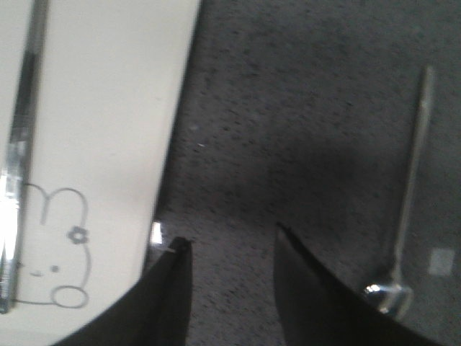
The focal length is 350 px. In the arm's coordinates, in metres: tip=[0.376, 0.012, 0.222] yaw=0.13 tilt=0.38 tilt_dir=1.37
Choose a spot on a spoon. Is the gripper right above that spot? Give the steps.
Spoon: at (387, 293)
Going straight down, the gripper lands at: (214, 216)
Error right in the image ≈ 0.115 m
Error up in the image ≈ -0.056 m
Image right, in the arm's axes = (cos(yaw), sin(yaw)) = (cos(0.13), sin(0.13)) = (0.992, 0.130)
Image up, in the arm's axes = (-sin(yaw), cos(yaw)) = (-0.130, 0.992)
Move = error right × image right + error up × image up = 0.115 × (0.992, 0.130) + (-0.056) × (-0.130, 0.992) = (0.121, -0.041) m
Goal = tip + move = (0.376, 0.012) + (0.121, -0.041) = (0.497, -0.029) m
Distance to move = √(0.121² + (-0.041)²) = 0.128 m
Lined up (within 0.02 m)? 0.128 ≥ 0.02, so no
